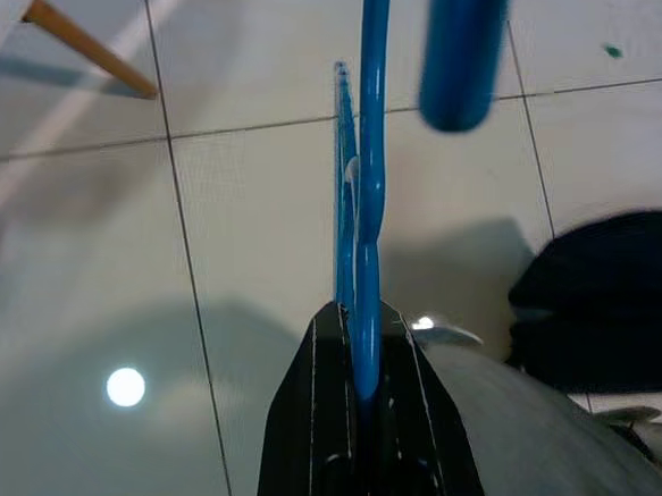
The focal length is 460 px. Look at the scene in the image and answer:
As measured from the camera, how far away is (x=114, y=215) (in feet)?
2.14

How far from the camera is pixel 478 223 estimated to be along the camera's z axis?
772mm

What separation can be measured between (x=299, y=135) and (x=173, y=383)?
410 millimetres

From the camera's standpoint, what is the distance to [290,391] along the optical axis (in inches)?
2.91

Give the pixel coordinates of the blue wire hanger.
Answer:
(366,211)

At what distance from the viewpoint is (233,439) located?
65.6 cm

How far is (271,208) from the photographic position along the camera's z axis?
686 mm

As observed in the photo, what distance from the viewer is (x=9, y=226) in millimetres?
628

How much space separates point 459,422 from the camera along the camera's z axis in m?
0.07

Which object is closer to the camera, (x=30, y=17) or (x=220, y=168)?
(x=30, y=17)

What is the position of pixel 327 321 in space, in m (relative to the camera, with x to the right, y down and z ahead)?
(-0.001, 0.014, 0.085)

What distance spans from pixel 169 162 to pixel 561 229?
658 millimetres

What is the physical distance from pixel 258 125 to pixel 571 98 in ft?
1.83

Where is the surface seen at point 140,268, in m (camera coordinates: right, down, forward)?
(-0.276, 0.029, 0.656)

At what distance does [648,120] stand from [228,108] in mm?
749

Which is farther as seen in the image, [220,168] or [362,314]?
[220,168]

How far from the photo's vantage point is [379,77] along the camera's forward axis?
0.254 ft

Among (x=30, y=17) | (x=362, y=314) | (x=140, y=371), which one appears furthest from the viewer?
(x=140, y=371)
